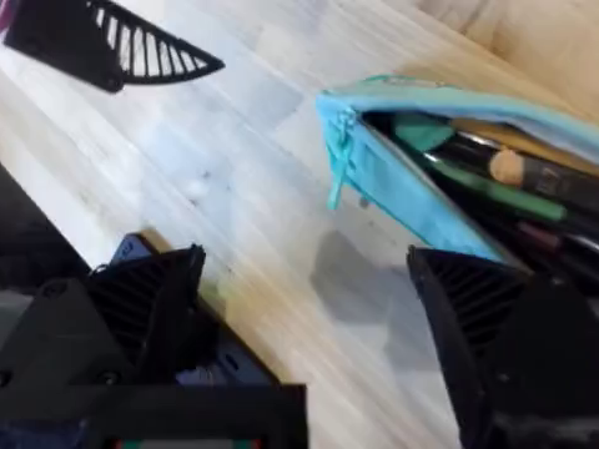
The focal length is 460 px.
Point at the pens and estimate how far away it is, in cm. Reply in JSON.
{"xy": [521, 175], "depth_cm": 27.0}
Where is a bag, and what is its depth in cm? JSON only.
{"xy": [496, 187], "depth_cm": 27.4}
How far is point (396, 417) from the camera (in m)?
0.34
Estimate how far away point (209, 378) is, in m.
0.39
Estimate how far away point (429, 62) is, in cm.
31.7
